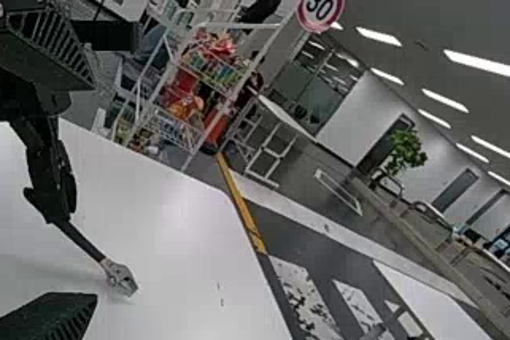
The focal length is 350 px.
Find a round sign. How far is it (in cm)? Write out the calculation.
Location: (318, 21)
Opposite edges: (297, 16), (339, 16)
Apparent size = 339 - 297 = 42 px
True size ≈ 37.9 cm
Distance from the camera = focal length * true size / apparent size = 350 * 37.9 / 42 = 315.8 cm
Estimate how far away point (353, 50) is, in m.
6.10
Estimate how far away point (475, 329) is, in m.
1.34
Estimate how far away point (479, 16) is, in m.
3.55
